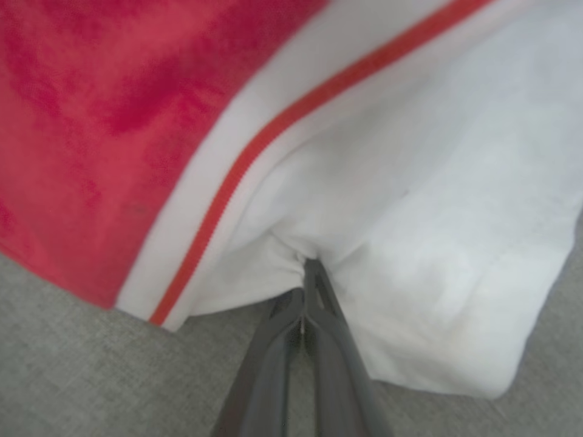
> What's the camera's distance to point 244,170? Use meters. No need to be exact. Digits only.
0.08
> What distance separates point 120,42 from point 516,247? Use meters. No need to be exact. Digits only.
0.13
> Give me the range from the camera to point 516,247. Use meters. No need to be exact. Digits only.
0.10
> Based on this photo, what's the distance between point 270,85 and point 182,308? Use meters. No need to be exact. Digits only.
0.07
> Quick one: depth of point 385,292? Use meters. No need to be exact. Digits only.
0.09
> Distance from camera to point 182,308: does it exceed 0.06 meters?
Yep.
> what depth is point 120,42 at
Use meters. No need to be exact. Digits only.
0.08
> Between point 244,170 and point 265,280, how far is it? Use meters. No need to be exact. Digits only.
0.03
